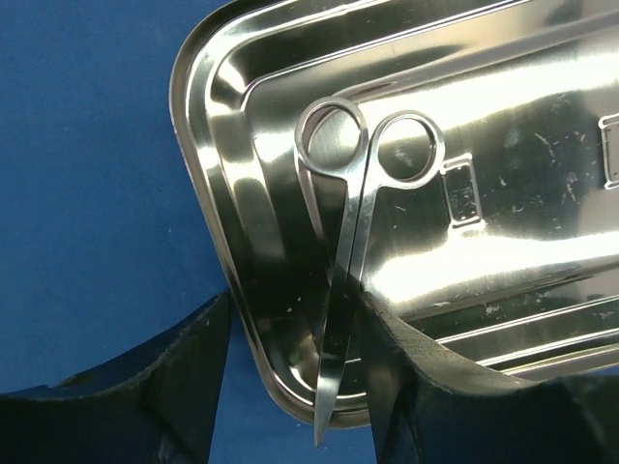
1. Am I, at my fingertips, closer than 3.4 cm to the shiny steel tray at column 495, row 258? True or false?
False.
